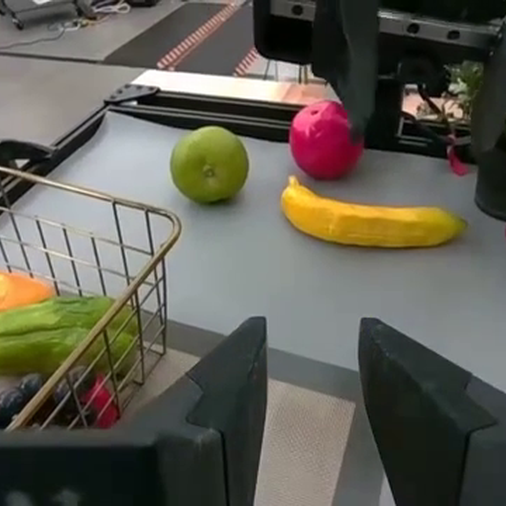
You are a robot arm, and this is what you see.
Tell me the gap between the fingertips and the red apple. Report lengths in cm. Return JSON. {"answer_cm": 39.2}
